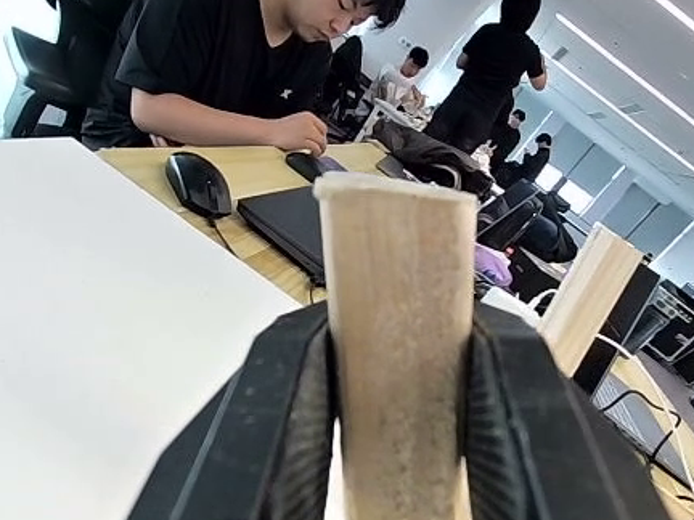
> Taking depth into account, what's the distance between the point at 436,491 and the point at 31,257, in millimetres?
359 millimetres.
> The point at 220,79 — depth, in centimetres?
105.2 centimetres.
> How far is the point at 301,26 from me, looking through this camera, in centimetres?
107.4 centimetres.
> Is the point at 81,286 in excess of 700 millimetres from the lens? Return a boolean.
False
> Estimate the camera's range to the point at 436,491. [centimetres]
8.5 centimetres.
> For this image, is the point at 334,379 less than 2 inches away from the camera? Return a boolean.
False
